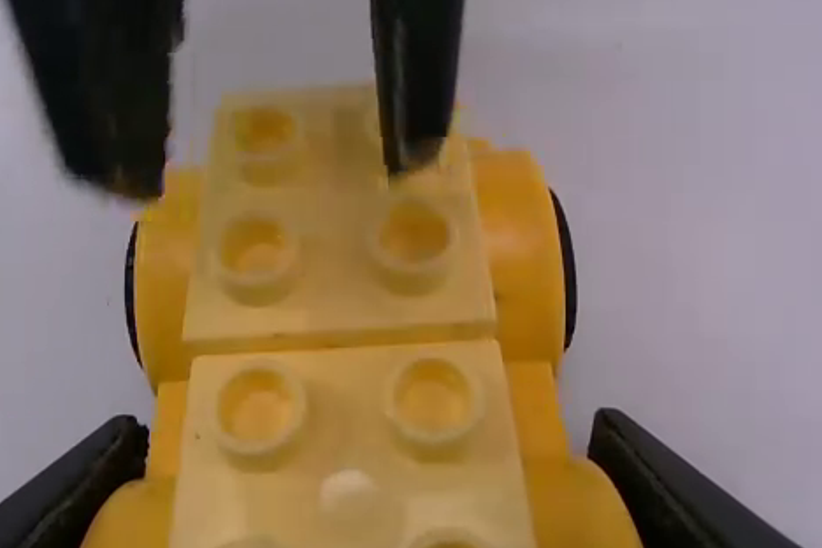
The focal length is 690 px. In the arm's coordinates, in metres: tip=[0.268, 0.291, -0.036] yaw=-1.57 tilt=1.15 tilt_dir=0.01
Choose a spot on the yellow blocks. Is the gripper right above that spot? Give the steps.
Yellow blocks: pixel (346, 424)
Spot straight below the gripper: (369, 453)
Gap right in the image ≈ -0.002 m
Gap up in the image ≈ -0.009 m (measured parallel to the ground, though from here the point appears above the landing spot)
Image right, in the arm's axes = (cos(yaw), sin(yaw)) = (cos(-1.57), sin(-1.57)) = (0.001, -1.000)
Image up, in the arm's axes = (-sin(yaw), cos(yaw)) = (1.000, 0.001)
Move = gap right × image right + gap up × image up = -0.002 × (0.001, -1.000) + (-0.009) × (1.000, 0.001) = (-0.009, 0.002) m
Target = tip + move = (0.268, 0.291) + (-0.009, 0.002) = (0.259, 0.293) m
Distance to move = √((-0.009)² + 0.002²) = 0.009 m
Lined up (within 0.02 m)? 0.009 < 0.02, so yes
